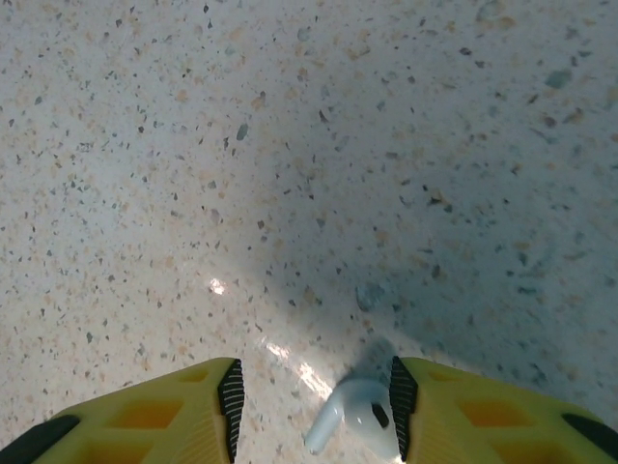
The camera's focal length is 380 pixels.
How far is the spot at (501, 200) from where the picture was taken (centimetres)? About 9.4 cm.
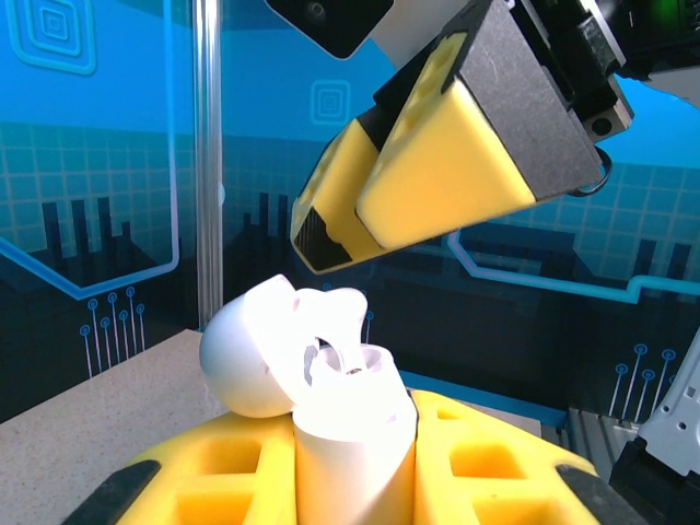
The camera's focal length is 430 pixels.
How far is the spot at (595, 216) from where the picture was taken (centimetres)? About 64.3 cm.
